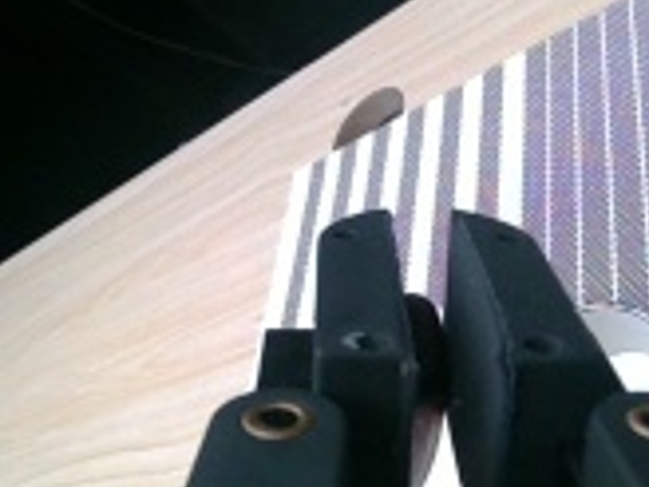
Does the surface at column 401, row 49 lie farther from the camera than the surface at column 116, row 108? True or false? false
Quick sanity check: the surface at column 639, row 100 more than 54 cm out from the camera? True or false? false
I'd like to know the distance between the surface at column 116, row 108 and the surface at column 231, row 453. About 179.0 cm, straight-line.
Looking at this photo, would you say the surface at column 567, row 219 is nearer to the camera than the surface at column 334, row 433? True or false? false
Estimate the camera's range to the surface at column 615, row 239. 29.0 cm or so.
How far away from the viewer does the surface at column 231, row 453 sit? The camera is 6.6 cm from the surface at column 231, row 453.
